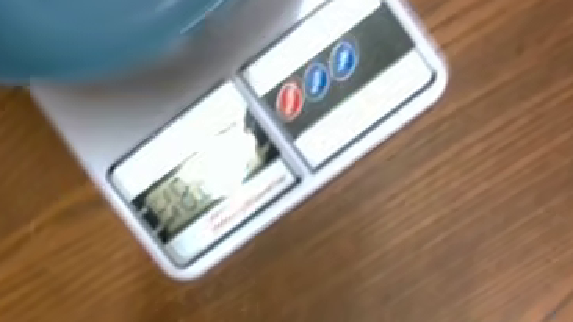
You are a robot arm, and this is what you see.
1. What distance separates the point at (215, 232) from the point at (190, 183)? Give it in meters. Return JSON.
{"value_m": 0.024}
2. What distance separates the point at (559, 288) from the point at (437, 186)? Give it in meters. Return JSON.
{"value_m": 0.071}
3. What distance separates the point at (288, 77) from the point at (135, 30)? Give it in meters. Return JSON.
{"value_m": 0.067}
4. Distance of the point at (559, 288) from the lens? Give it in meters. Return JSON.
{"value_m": 0.233}
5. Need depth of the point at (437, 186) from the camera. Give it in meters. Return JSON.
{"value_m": 0.238}
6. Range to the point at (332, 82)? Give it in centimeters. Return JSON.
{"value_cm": 22.4}
